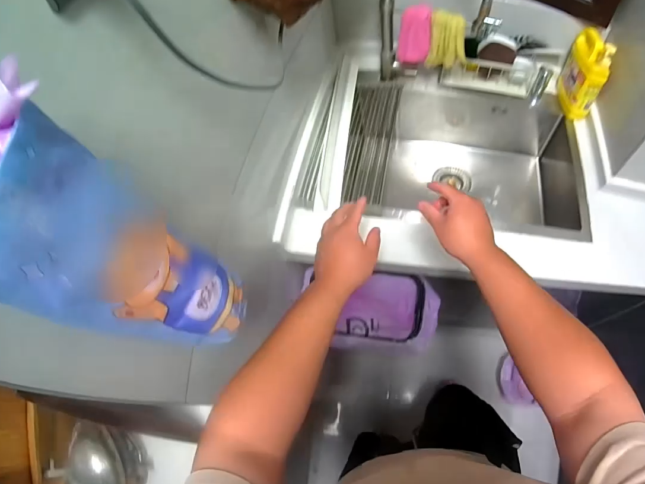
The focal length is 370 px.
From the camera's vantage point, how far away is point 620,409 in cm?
21.2

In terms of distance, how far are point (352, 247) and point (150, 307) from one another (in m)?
0.28

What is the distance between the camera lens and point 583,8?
1.859ft

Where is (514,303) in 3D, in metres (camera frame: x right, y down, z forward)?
(0.197, 0.065, 0.337)

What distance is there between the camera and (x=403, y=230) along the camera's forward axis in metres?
0.71

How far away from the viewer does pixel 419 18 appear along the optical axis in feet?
2.07

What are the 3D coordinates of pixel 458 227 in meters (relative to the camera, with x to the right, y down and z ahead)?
(0.165, -0.019, 0.423)

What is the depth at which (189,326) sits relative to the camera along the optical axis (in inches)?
10.80

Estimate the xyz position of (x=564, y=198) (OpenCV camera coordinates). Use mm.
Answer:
(553, -107, 711)

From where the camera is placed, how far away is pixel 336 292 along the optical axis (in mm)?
426

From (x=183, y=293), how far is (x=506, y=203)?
3.432 feet

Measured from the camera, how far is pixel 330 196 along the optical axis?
0.73 meters

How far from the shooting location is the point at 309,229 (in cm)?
71.1

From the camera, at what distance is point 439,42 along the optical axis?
0.66 meters
